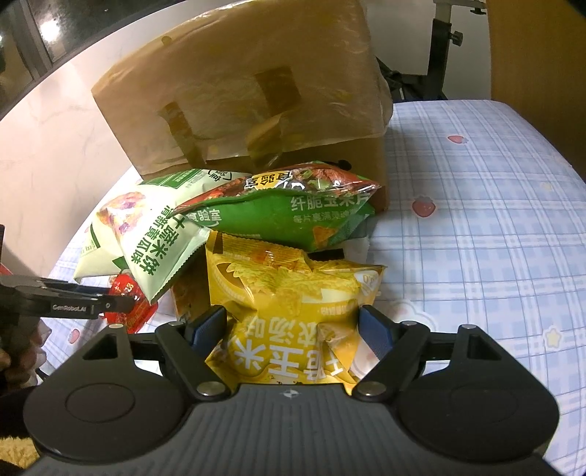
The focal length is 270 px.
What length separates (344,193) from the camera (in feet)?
0.505

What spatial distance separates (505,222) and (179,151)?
340 millimetres

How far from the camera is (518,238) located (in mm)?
191

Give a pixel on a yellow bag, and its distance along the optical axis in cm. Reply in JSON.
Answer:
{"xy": [289, 314], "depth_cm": 11.7}

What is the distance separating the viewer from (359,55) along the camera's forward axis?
0.495 ft

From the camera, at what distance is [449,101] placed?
0.408 metres

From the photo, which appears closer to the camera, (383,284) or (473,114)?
(383,284)

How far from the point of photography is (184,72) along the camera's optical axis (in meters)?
0.186

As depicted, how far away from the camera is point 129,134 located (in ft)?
0.829

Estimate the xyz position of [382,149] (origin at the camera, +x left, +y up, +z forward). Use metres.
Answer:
(-0.076, 0.077, 0.211)

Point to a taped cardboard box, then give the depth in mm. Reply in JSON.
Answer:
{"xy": [249, 91], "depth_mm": 192}

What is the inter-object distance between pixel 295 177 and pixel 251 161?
0.093m

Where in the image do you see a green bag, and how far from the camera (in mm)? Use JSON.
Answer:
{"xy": [286, 216], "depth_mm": 165}

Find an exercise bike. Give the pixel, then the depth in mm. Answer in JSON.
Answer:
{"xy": [439, 55], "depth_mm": 664}

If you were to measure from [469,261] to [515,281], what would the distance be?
0.047 m

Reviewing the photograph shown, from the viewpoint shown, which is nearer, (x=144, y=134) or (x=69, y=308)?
(x=69, y=308)

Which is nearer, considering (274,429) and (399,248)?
(274,429)

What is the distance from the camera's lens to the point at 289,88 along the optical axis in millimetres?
183

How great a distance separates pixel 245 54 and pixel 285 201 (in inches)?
4.67

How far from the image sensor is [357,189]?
0.154m

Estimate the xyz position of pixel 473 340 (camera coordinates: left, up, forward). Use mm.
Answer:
(-60, -33, 71)
